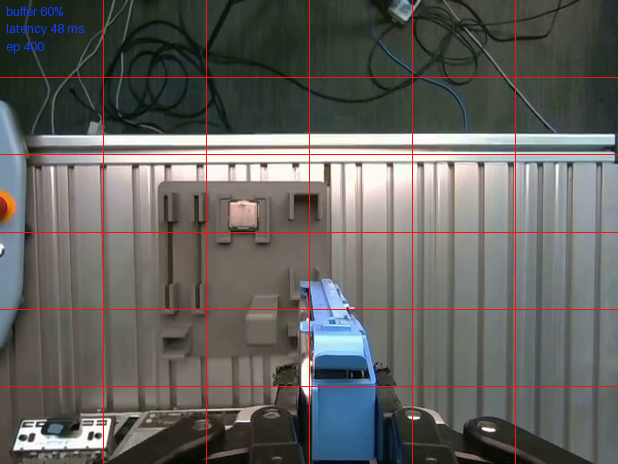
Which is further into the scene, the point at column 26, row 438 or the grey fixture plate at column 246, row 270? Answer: The grey fixture plate at column 246, row 270.
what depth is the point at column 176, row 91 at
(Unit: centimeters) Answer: 131.7 cm.
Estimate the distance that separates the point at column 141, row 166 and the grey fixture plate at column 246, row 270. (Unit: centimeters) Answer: 18.3 cm.
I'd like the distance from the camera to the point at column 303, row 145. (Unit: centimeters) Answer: 51.1 cm.
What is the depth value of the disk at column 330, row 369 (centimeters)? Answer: 13.6 cm.
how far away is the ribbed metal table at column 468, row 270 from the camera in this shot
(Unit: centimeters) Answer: 52.7 cm.
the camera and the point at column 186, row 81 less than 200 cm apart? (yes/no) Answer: Yes.
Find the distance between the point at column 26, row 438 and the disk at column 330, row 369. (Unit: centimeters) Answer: 38.9 cm.
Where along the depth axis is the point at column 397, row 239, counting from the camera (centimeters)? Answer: 52.1 cm.
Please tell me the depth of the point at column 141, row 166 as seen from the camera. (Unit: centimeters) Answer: 50.0 cm.
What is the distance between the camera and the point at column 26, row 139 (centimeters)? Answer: 48.9 cm.
